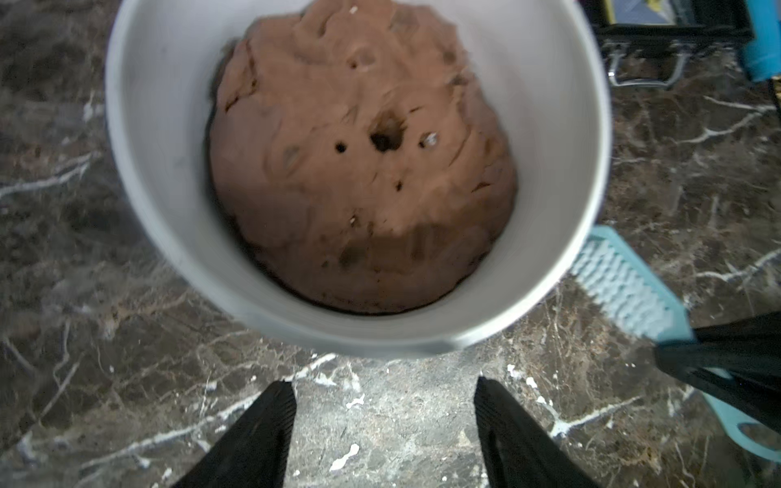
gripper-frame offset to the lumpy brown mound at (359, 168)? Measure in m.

0.013 left, 0.054 up, 0.078 forward

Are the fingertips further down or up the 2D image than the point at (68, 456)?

Up.

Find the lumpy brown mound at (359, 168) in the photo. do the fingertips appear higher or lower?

Lower.

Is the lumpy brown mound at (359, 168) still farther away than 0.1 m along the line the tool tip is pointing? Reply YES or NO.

NO.

